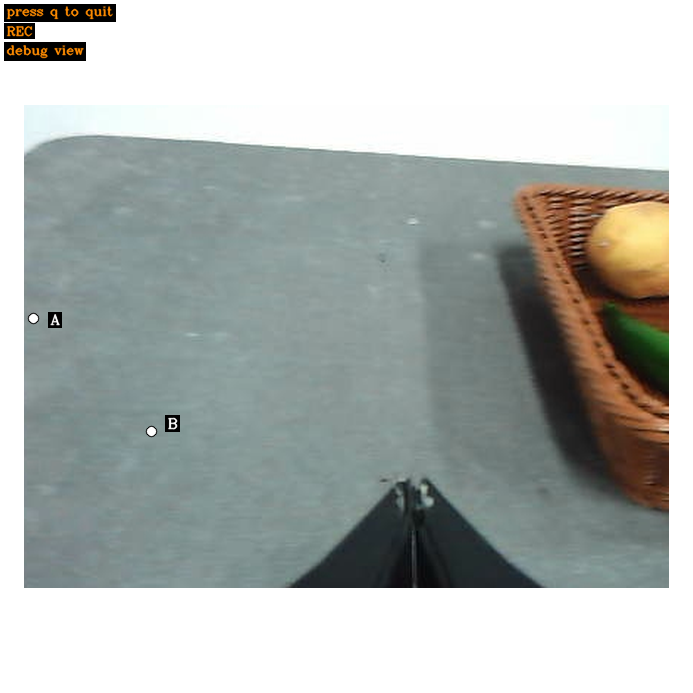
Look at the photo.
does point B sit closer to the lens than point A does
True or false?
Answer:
true
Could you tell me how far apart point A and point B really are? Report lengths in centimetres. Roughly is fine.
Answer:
13 centimetres
